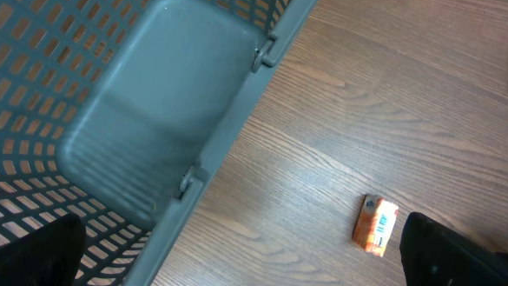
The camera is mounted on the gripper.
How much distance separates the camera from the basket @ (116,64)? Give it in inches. 18.5
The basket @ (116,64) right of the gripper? No
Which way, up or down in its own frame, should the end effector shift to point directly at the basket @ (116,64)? down
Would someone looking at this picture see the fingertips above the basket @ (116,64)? No
